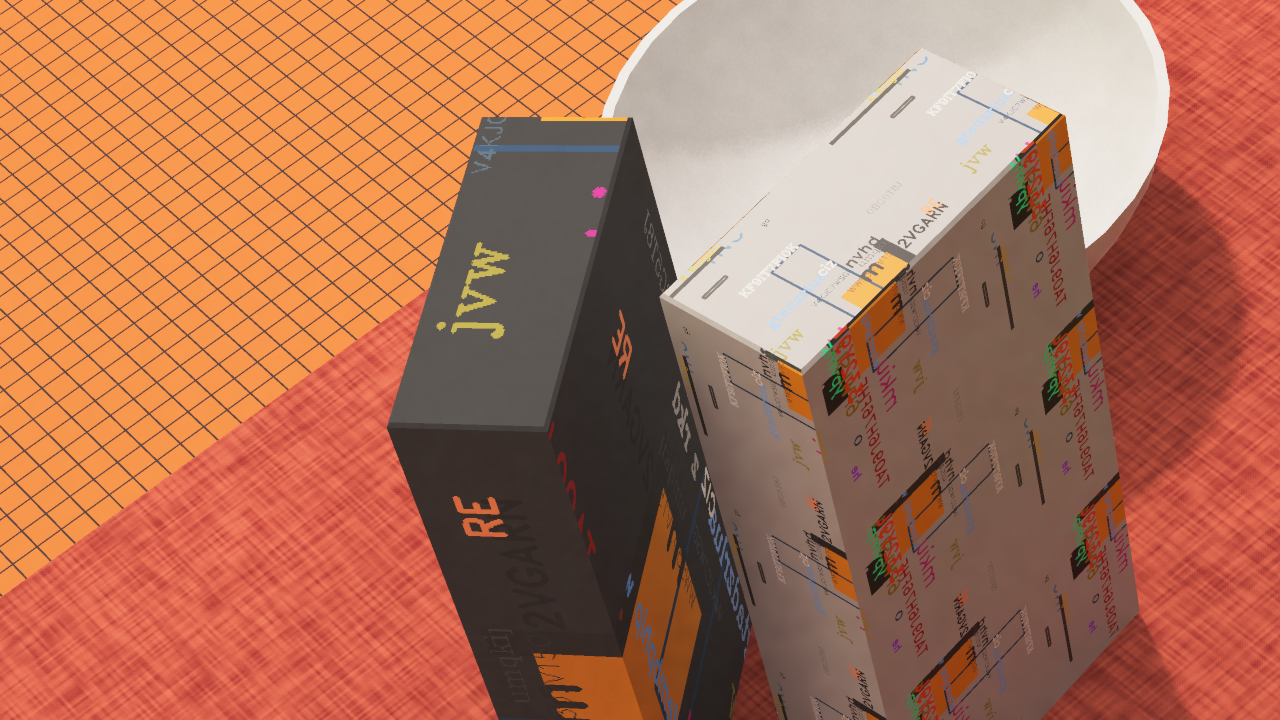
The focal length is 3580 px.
(1) Estimate the camera's range to the box at pixel (568, 439).
a) 38.7 cm
b) 20.3 cm
c) 10.6 cm
d) 73.9 cm
Solution: d)
(2) Is it pixel (528, 599) or pixel (356, 251) that's farther from the camera?
a) pixel (356, 251)
b) pixel (528, 599)
Solution: a)
(3) Q: distance between the box at pixel (568, 439) and pixel (356, 251)?
a) 226.9 cm
b) 72.1 cm
c) 127.9 cm
d) 40.6 cm
Solution: c)
(4) Let me know the depth of pixel (668, 224).
a) 176.1 cm
b) 96.1 cm
Solution: b)
(5) For this photo, is pixel (661, 633) or pixel (777, 37) closer to the camera?
a) pixel (777, 37)
b) pixel (661, 633)
Solution: b)
(6) Distance of pixel (685, 287) from the lens?
a) 73.5 cm
b) 131.4 cm
Solution: a)
